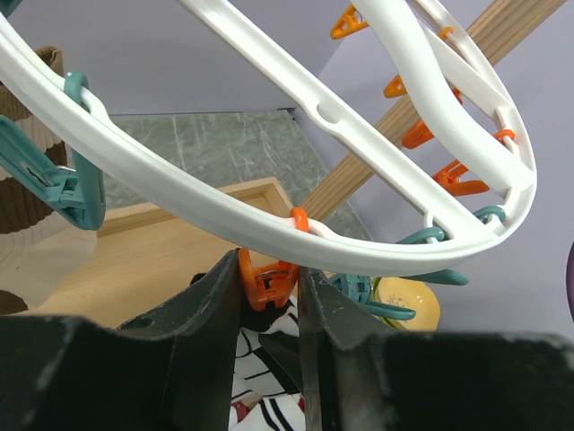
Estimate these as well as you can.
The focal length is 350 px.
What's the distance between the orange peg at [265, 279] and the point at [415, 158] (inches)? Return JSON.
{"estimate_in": 27.0}

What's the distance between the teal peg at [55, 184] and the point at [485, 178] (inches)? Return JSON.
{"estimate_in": 8.4}

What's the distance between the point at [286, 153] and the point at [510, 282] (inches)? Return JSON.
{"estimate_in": 21.4}

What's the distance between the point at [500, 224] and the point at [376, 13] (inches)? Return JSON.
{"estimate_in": 4.9}

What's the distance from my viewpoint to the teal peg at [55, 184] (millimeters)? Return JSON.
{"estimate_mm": 123}

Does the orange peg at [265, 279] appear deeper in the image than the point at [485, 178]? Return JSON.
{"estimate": false}

